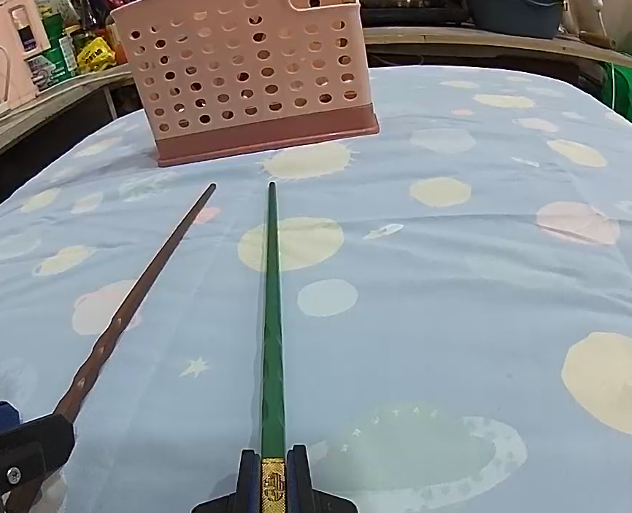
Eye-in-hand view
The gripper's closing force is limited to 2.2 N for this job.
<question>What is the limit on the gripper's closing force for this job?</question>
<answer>The gripper's closing force is limited to 2.2 N.</answer>
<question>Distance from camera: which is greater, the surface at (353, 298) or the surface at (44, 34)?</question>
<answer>The surface at (44, 34)</answer>
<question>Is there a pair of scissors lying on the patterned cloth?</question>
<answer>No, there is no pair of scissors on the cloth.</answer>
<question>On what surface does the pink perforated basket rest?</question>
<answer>On the light blue patterned cloth.</answer>
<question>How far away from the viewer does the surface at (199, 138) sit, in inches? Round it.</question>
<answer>Approximately 14 inches</answer>
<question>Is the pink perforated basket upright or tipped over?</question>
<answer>Upright.</answer>
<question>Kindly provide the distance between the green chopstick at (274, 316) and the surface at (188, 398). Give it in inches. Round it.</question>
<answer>Approximately 2 inches</answer>
